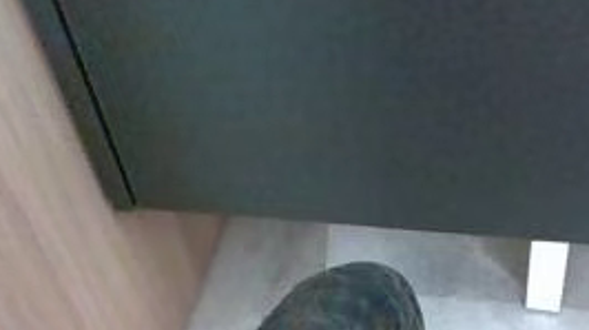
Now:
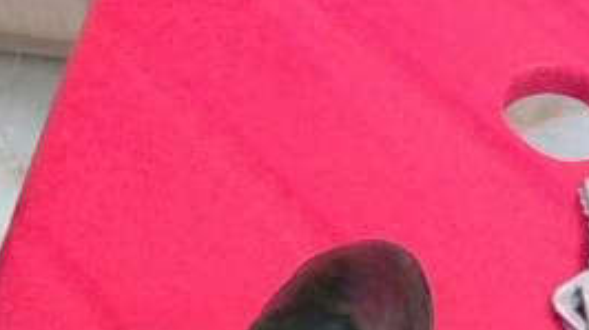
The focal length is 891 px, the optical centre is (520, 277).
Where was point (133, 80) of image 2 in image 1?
out of view
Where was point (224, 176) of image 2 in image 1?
out of view
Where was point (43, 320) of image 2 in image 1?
out of view
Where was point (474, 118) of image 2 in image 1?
out of view
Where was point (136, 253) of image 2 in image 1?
out of view
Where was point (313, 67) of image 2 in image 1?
out of view
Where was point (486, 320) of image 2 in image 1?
out of view
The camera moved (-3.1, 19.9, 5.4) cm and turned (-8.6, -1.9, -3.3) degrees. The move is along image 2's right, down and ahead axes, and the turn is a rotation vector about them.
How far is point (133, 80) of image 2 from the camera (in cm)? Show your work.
Match in image 1: out of view, so can't triangulate
Estimated depth ≈ 23.4 cm
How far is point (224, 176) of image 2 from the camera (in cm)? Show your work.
Match in image 1: out of view, so can't triangulate
Estimated depth ≈ 22.0 cm
